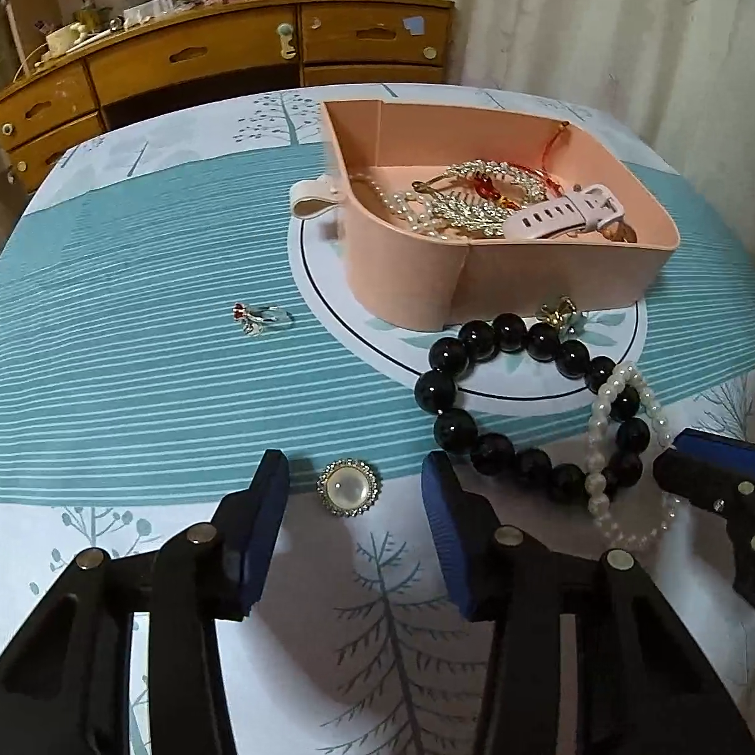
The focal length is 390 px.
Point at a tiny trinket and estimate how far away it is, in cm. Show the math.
Position in the image: (346, 484)
Edges: (322, 500), (375, 473)
Apparent size = sqrt((375 - 322)**2 + (500 - 473)**2) = 59 px
Real size ~ 2.0 cm
Depth = focal length * real size / apparent size = 390 * 2.0 / 59 = 13.2 cm
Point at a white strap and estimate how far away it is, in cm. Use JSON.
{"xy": [312, 196], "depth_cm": 15.7}
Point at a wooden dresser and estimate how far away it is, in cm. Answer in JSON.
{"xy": [322, 38], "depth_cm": 61.4}
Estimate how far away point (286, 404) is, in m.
0.141
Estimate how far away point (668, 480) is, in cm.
11.1
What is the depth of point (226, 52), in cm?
60.4
